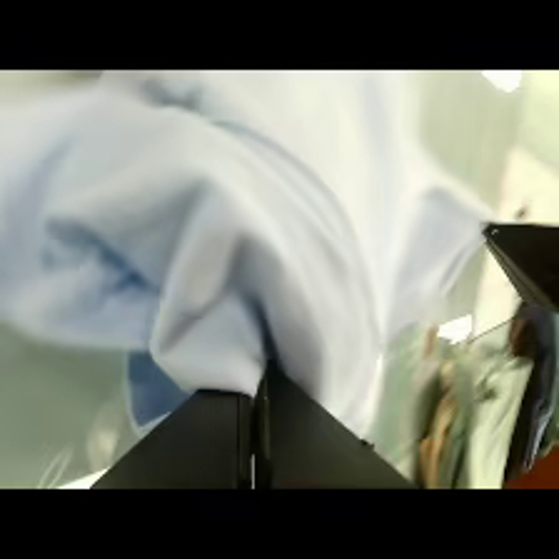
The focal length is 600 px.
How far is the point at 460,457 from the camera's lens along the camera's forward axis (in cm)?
64.4

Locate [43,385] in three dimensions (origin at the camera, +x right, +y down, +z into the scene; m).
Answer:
(-0.089, 0.039, 0.245)

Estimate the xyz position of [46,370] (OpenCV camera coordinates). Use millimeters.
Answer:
(-87, 33, 244)

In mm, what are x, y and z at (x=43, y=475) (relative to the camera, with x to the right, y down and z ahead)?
(-92, 79, 253)

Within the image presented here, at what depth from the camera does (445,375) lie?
0.65 m

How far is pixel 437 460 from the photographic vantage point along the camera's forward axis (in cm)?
65.4

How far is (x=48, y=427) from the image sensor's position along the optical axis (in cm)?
25.1

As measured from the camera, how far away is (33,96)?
214 mm

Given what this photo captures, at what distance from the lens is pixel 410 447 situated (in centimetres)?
62.8

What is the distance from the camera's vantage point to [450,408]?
0.65m

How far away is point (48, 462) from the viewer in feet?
0.83

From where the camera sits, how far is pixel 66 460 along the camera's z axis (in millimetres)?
260
